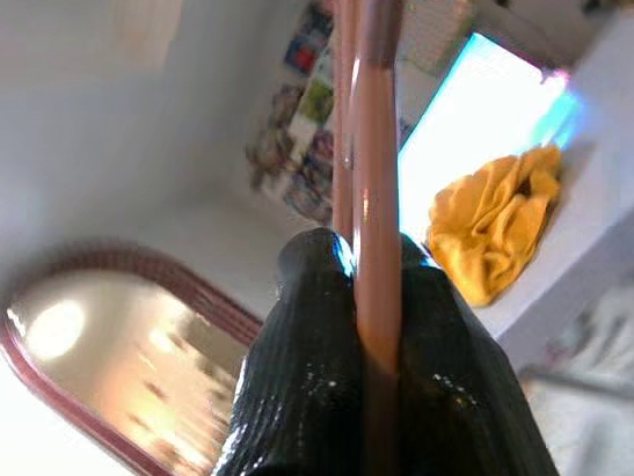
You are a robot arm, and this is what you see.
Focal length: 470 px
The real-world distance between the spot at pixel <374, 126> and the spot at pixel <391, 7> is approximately 1.7 cm.
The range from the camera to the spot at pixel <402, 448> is 6.0 cm.
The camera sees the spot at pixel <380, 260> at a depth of 6.5 cm.
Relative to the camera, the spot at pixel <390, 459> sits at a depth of 6.1 cm.
